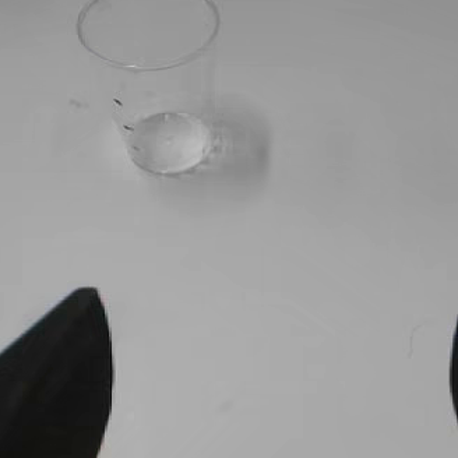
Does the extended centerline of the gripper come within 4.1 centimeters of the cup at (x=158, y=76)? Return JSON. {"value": false}
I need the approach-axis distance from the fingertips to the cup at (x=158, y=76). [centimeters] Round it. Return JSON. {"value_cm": 23}
